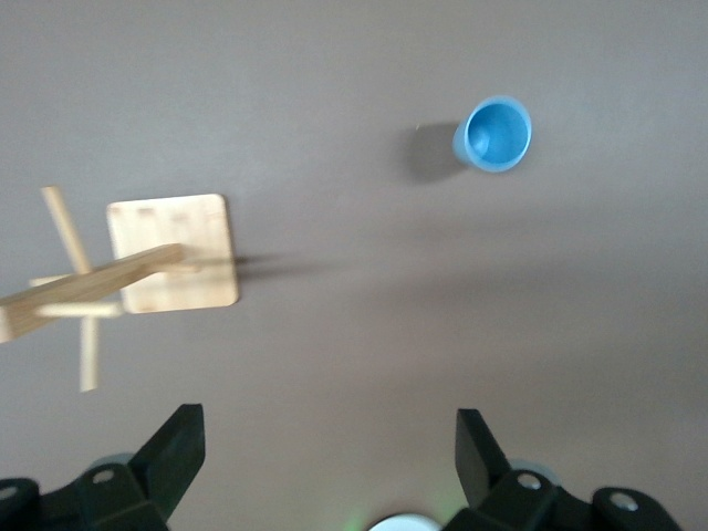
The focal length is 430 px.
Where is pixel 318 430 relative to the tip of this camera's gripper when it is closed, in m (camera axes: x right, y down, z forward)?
(-0.052, 0.191, 0.511)

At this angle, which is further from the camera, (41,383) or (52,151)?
(41,383)

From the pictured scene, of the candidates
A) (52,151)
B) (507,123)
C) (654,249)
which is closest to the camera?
(507,123)

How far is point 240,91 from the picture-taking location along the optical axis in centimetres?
57.5

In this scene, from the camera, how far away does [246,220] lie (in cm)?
60.9

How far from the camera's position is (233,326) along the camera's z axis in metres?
0.64

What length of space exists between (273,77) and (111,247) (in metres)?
0.33

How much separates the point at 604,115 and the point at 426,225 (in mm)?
292

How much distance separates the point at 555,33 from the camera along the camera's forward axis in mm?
574

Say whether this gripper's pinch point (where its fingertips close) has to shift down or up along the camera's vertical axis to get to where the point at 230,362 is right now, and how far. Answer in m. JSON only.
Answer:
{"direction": "down", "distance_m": 0.077}

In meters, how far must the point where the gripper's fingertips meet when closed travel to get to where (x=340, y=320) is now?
0.48

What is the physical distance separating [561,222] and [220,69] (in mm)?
523

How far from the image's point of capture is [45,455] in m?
0.67

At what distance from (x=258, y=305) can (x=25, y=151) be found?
14.91 inches

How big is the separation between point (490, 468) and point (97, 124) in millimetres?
654

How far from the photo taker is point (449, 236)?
0.62 m

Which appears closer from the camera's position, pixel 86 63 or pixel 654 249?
pixel 86 63

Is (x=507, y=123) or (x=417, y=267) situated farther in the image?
(x=417, y=267)

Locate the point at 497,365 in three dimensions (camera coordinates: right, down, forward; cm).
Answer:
(21.7, 14.8, 66.3)

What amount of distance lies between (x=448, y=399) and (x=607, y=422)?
266mm

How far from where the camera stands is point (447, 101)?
586 mm

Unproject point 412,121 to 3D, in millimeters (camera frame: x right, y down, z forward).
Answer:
(75, -206, 590)

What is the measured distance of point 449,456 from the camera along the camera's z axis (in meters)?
0.69

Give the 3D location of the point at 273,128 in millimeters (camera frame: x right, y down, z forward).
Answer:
(-115, -194, 586)

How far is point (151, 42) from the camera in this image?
0.56m

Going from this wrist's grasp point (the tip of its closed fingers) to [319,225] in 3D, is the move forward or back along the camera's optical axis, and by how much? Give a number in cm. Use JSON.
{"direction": "forward", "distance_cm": 44.9}

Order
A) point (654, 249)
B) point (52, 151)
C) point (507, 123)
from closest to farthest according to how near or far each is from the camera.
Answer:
point (507, 123), point (52, 151), point (654, 249)
